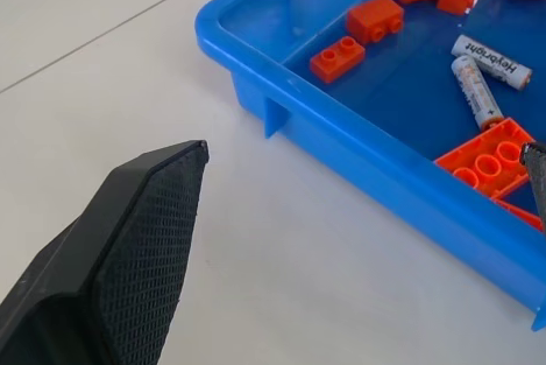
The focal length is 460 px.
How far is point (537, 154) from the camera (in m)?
0.096
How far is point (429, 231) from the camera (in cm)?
19.7
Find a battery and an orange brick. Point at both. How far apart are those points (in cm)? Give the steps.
Battery: at (495, 64), depth ≈ 25.4 cm
Orange brick: at (332, 62), depth ≈ 24.5 cm
Gap in the image plane ≈ 9.0 cm
Depth gap = 25.4 - 24.5 = 0.9 cm
Straight-line distance = √(gap in the image plane² + depth gap²) = √(9.0² + 0.9²) = 9.0 cm
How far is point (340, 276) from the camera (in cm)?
18.9
